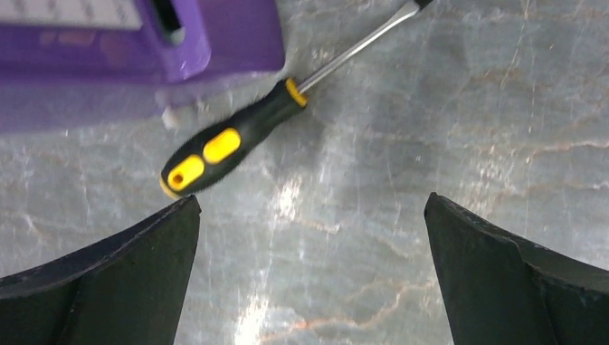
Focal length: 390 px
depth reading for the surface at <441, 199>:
137 millimeters
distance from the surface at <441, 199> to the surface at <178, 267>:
91 millimeters
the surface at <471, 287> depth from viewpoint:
107 millimeters
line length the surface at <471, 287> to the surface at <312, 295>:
133 millimeters
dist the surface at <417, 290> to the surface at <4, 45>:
202 millimeters
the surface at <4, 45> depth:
88 millimeters
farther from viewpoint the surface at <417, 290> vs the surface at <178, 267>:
the surface at <417, 290>
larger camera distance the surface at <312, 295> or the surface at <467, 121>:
the surface at <312, 295>
